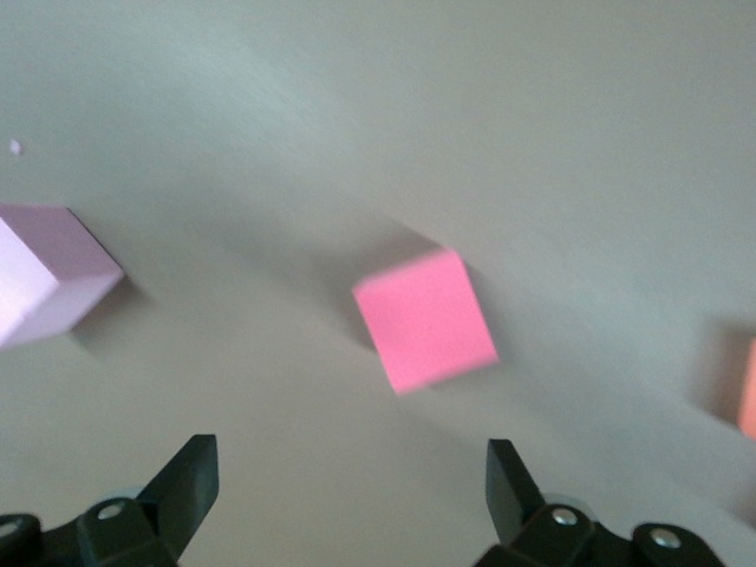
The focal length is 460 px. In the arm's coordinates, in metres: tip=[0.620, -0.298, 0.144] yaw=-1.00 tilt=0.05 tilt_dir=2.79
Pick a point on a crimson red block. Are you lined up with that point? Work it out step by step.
Crimson red block: at (425, 319)
Where the gripper would land: (376, 353)
Gap right in the picture ≈ 0.032 m
Gap up in the picture ≈ 0.034 m
Picture right, in the arm's axes = (cos(yaw), sin(yaw)) = (cos(-1.00), sin(-1.00)) = (0.540, -0.841)
Picture up, in the arm's axes = (-sin(yaw), cos(yaw)) = (0.841, 0.540)
Move = gap right × picture right + gap up × picture up = 0.032 × (0.540, -0.841) + 0.034 × (0.841, 0.540) = (0.046, -0.009) m
New position = tip + move = (0.620, -0.298) + (0.046, -0.009) = (0.666, -0.307) m
Length of the move = √(0.046² + (-0.009)²) = 0.047 m
Lined up (within 0.02 m)? 0.047 ≥ 0.02, so no
